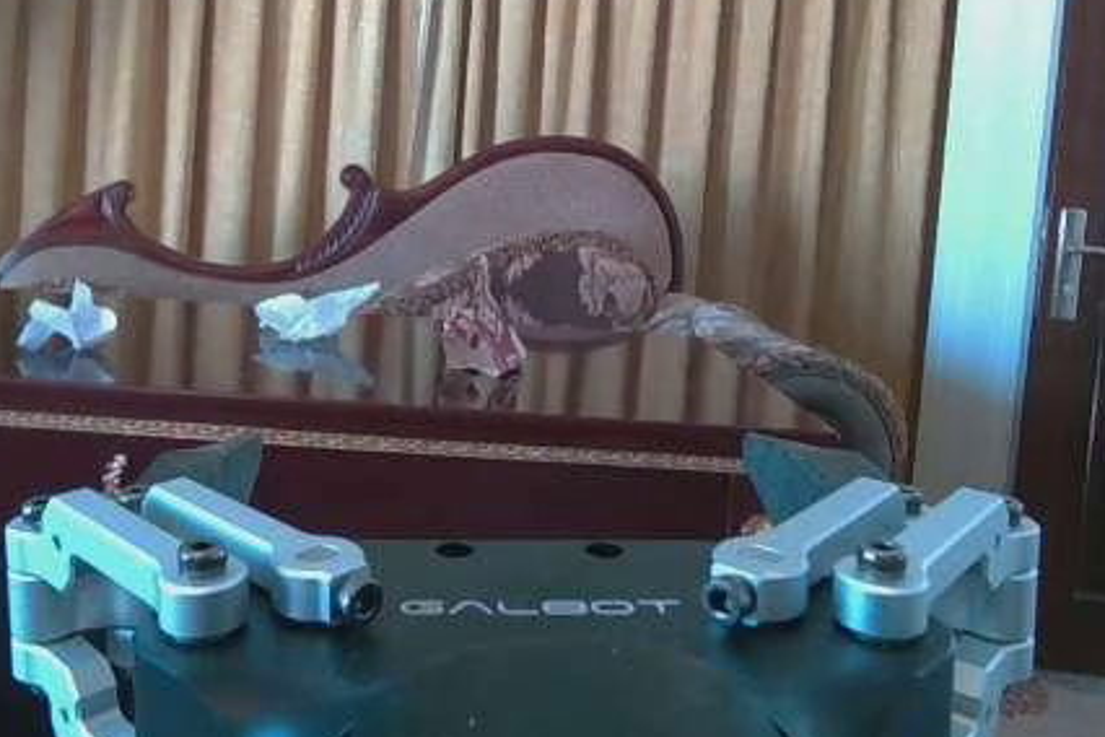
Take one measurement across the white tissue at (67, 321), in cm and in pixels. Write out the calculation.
Physical size ~ 8.1 cm
Opposite edges: (18, 344), (100, 306)
Size in the image = sqrt((100 - 18)**2 + (344 - 306)**2) = 90 px
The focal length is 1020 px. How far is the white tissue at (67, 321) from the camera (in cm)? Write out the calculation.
Depth = focal length * physical size / size in the image = 1020 * 8.1 / 90 = 91.8 cm
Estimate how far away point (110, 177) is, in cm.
293.5
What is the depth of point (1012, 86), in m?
2.351
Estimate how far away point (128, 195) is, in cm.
244.5
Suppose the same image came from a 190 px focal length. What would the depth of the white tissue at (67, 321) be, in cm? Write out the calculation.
Depth = focal length * physical size / size in the image = 190 * 8.1 / 90 = 17.1 cm
